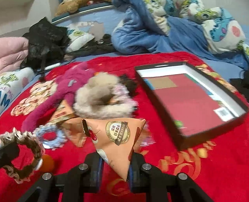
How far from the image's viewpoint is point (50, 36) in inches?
33.60

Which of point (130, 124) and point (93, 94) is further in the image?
point (93, 94)

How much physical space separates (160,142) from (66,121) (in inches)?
6.53

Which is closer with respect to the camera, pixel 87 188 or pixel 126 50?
pixel 87 188

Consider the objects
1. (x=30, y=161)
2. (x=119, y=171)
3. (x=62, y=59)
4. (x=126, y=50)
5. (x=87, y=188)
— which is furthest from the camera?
(x=62, y=59)

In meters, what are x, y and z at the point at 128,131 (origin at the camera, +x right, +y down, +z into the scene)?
(0.004, 0.025, 0.094)

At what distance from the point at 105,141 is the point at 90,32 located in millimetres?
1367

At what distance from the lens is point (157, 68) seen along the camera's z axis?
41.4 centimetres

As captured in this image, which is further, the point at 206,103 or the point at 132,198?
the point at 206,103

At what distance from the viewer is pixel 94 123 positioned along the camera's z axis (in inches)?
3.86

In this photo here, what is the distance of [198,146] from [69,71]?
12.85 inches

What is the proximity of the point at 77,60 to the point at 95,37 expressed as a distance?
0.50 m

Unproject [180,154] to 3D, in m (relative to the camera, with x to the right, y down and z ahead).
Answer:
(0.088, 0.080, 0.159)

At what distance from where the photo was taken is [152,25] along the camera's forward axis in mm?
683

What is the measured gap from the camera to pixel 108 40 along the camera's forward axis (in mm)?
1007

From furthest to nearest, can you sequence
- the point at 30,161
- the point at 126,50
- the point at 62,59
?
the point at 62,59 > the point at 126,50 > the point at 30,161

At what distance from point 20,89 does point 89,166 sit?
28.28 inches

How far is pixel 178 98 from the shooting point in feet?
0.92

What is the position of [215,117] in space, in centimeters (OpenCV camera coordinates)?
(19.9, 2.9, 20.4)

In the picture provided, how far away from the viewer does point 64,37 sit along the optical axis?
979mm

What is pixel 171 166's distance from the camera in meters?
0.15

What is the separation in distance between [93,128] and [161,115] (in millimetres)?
167

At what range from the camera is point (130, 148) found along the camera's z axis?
0.09m
